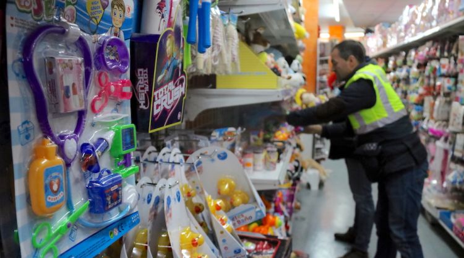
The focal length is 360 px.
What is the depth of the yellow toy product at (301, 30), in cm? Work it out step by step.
Opposite edges: (297, 22), (297, 39)
True size ≈ 15.3 cm
Size in the image = 39 - 22 = 17 px
Depth = focal length · true size / size in the image = 360 · 15.3 / 17 = 324.0 cm
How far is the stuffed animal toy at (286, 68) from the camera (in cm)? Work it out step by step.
Opposite edges: (277, 59), (289, 79)
True size ≈ 17.4 cm
Size in the image = √((289 - 277)² + (79 - 59)²) = 23 px
Depth = focal length · true size / size in the image = 360 · 17.4 / 23 = 272.3 cm
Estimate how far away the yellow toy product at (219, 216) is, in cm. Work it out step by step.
Opposite edges: (207, 194), (232, 233)
True size ≈ 15.1 cm
Size in the image = √((232 - 207)² + (233 - 194)²) = 46 px
Depth = focal length · true size / size in the image = 360 · 15.1 / 46 = 118.2 cm
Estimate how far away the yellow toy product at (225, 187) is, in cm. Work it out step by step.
Opposite edges: (217, 186), (236, 186)
True size ≈ 7.5 cm
Size in the image = 236 - 217 = 19 px
Depth = focal length · true size / size in the image = 360 · 7.5 / 19 = 142.1 cm
